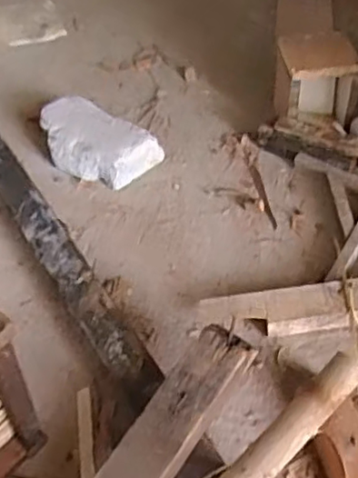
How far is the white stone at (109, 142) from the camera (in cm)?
110.8
